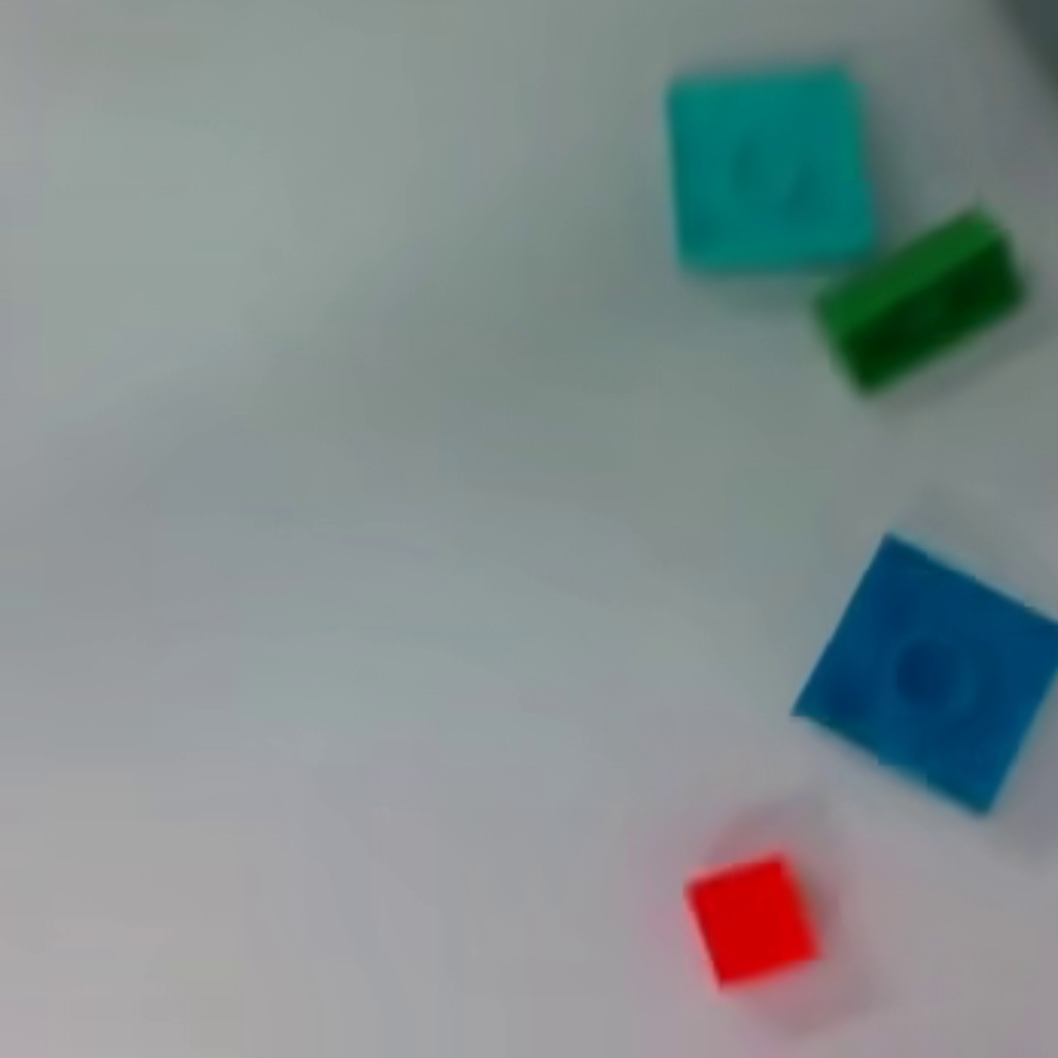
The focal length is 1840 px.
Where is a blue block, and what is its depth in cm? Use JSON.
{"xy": [937, 672], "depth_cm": 28.1}
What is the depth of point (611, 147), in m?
0.32
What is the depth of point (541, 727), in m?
0.29
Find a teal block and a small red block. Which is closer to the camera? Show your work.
Teal block: at (769, 166), depth ≈ 30.7 cm
Small red block: at (751, 925), depth ≈ 27.7 cm
Compare the depths: 27.7 < 30.7
Answer: small red block
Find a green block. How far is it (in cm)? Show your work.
Location: (922, 294)
Edges: (834, 350), (1011, 247)
Apparent size = √((1011 − 834)² + (350 − 247)²) = 205 px
True size ≈ 3.2 cm
Distance = focal length × true size / apparent size = 1840 × 3.2 / 205 = 28.7 cm
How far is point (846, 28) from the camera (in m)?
0.32
